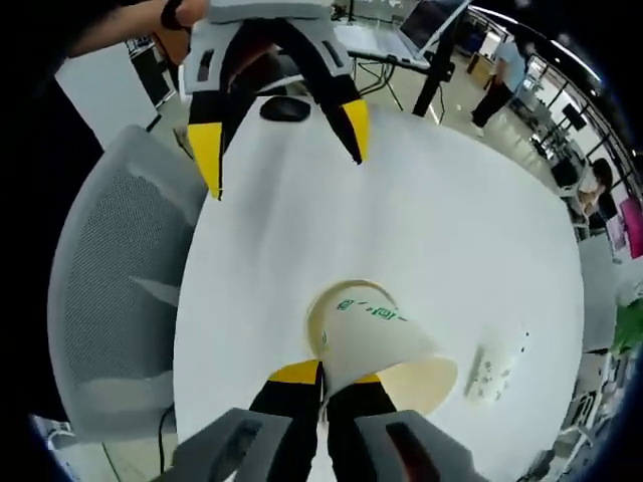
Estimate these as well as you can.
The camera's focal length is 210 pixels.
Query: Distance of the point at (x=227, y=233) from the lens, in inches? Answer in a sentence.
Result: The distance from the camera to the point at (x=227, y=233) is 10.4in.
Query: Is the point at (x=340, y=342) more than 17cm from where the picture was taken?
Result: No
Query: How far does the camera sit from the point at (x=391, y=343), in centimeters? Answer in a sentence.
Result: Along the camera's viewing axis, the point at (x=391, y=343) is 7.5cm out.
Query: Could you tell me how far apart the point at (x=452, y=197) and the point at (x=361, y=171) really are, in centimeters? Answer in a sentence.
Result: The straight-line distance between the point at (x=452, y=197) and the point at (x=361, y=171) is 17.3cm.
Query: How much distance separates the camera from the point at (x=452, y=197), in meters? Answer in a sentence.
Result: The point at (x=452, y=197) sits 0.313m from the camera.
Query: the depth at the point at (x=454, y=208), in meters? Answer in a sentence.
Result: The point at (x=454, y=208) sits 0.306m from the camera.
